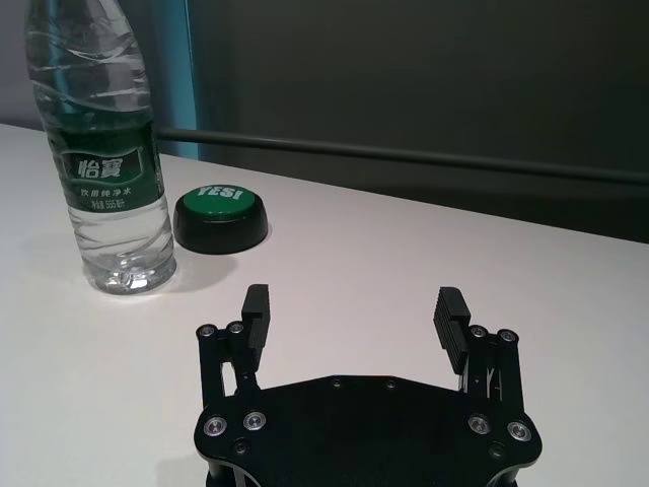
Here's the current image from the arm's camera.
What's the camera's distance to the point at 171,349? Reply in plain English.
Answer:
Roughly 24.6 cm from the viewpoint.
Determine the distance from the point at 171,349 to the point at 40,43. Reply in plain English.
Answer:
Roughly 18.3 cm.
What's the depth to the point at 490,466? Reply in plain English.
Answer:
About 9.1 cm from the camera.
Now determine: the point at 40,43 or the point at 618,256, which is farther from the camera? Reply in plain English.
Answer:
The point at 618,256 is farther.
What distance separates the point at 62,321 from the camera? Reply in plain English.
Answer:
It's about 26.0 cm away.
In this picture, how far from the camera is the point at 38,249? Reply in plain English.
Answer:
32.8 cm or so.
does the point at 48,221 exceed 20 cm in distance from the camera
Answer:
Yes.
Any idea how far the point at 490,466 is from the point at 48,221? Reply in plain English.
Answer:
Looks like 41.0 cm.
